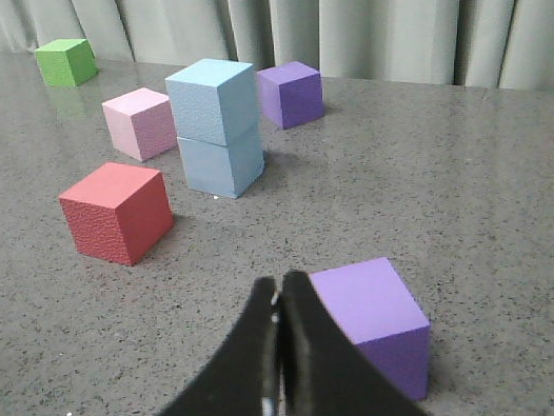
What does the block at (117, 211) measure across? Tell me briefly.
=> I'd estimate 3 inches.
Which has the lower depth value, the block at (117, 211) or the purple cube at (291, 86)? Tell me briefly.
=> The block is in front.
